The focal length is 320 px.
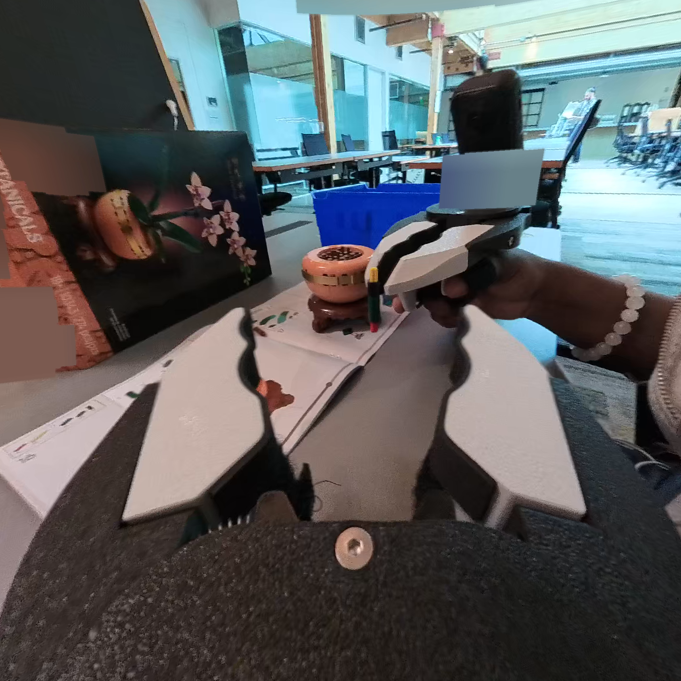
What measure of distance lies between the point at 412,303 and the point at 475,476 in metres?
0.191

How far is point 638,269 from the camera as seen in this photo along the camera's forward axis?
2149mm

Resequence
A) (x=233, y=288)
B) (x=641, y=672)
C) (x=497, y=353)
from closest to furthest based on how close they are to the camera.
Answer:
(x=641, y=672) → (x=497, y=353) → (x=233, y=288)

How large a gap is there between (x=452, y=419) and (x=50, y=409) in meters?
0.313

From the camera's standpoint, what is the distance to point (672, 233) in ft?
9.177

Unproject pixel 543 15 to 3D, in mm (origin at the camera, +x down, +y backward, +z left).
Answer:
(-5016, -4543, -3132)

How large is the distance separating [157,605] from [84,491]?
0.032 m

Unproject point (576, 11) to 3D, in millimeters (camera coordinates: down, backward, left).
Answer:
(-4885, -4345, -3501)

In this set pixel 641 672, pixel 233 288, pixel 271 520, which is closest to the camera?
pixel 641 672

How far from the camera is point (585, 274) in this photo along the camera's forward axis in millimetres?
253

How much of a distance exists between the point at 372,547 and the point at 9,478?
261 millimetres

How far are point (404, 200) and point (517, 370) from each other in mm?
388

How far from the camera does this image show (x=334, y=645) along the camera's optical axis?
0.042 meters

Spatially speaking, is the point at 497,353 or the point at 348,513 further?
the point at 348,513

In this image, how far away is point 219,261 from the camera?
0.404m

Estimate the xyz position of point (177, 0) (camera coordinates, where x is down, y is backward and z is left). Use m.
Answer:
(-4.411, -4.049, 2.097)

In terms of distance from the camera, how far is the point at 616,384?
47.87 inches

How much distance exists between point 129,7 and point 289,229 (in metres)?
0.430

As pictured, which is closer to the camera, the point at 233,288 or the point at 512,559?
the point at 512,559

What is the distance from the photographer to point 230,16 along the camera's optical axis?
4.217 meters

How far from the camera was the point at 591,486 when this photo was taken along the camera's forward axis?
0.060m

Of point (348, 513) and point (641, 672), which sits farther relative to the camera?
point (348, 513)

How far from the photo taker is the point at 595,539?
53 mm
